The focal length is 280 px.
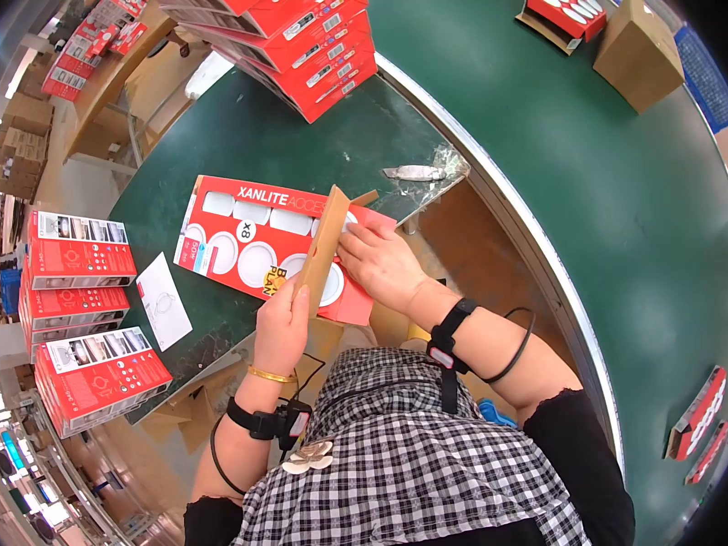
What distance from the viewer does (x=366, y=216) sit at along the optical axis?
0.411m

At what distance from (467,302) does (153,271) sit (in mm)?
670

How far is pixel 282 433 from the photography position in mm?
301

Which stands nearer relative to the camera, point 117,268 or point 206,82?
point 117,268

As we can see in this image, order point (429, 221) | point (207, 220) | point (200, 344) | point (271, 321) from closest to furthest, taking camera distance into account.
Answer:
point (271, 321) < point (207, 220) < point (200, 344) < point (429, 221)

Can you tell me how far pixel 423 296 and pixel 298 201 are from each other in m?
0.236

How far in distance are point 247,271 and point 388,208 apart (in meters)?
0.254

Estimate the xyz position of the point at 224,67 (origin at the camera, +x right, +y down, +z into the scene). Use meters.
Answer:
(-0.516, -0.792, 0.753)

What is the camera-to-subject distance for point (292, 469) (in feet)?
0.623

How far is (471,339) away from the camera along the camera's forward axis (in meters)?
0.300

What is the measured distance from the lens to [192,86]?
0.787m

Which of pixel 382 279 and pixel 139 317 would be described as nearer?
pixel 382 279

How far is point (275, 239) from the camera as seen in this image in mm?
427

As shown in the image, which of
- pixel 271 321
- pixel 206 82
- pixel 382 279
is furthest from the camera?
pixel 206 82

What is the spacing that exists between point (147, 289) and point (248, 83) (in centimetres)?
56.6

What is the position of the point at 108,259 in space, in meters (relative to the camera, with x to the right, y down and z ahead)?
(-0.626, -0.034, 0.469)

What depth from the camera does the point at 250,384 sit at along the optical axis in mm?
287

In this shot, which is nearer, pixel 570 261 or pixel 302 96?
pixel 302 96

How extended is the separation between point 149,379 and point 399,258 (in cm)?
61.0

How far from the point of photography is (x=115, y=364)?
409 millimetres

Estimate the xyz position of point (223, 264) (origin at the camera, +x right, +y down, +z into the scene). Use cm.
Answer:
(-23.6, -1.5, 43.0)

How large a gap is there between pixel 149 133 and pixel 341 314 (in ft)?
7.188

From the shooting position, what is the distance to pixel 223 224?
1.447ft
